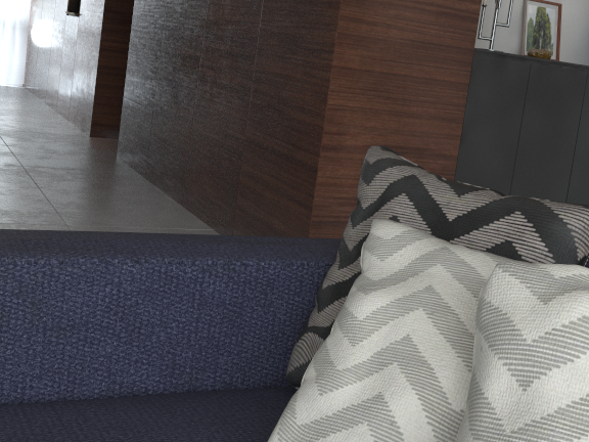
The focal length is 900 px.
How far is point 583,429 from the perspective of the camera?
83 centimetres

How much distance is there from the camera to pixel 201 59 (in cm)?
420

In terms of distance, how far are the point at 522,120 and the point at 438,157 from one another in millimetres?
414

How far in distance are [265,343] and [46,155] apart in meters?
4.16

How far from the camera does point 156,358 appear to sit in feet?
4.56

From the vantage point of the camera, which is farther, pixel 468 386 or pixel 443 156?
pixel 443 156

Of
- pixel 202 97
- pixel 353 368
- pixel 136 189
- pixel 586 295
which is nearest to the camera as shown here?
pixel 586 295

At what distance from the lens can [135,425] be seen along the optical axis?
1228 millimetres

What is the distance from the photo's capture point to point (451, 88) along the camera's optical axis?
125 inches

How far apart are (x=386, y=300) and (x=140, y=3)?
447cm

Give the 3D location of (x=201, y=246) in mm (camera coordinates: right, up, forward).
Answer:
(-143, -38, 1435)

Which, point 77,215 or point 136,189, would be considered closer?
point 77,215

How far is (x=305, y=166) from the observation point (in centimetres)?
312

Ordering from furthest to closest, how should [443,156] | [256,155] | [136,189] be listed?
[136,189] → [256,155] → [443,156]

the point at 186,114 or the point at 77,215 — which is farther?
the point at 186,114

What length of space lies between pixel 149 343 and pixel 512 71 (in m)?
2.30

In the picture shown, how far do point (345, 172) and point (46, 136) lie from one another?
3533 mm

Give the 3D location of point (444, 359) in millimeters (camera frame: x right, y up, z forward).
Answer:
(175, -161, 1060)

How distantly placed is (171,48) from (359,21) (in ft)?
6.29

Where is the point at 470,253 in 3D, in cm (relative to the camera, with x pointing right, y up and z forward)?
(23, -4, 119)

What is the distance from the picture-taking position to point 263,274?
1.43 metres

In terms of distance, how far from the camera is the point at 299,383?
55.3 inches

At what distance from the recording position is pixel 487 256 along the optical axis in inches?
46.5
